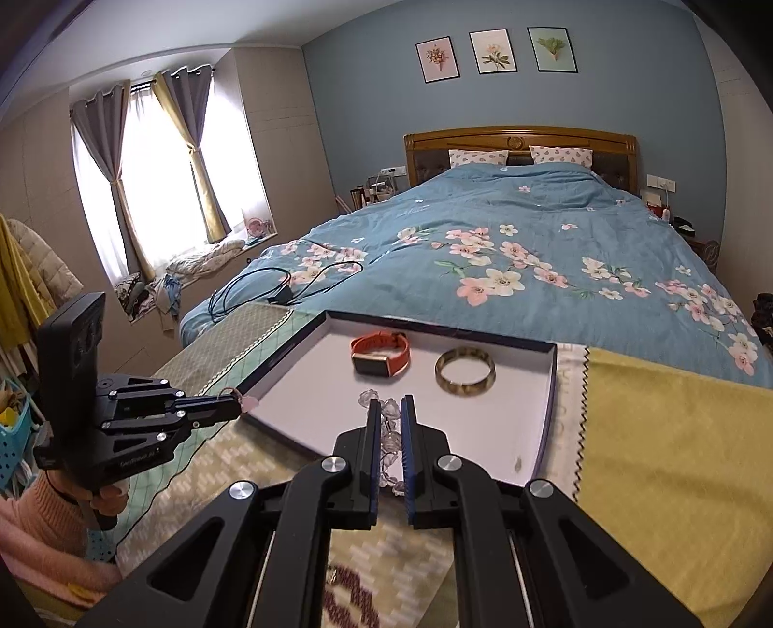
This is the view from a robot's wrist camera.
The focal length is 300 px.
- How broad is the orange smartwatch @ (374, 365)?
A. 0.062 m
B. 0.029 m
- A. 0.062 m
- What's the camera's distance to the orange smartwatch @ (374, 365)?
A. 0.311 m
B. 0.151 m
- A. 0.311 m
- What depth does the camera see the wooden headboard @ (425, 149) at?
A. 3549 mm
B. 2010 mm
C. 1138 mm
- B. 2010 mm
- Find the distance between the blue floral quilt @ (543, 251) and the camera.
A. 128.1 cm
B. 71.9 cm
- B. 71.9 cm
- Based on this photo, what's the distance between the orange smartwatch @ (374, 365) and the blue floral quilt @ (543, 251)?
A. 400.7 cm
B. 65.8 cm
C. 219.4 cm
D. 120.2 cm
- B. 65.8 cm
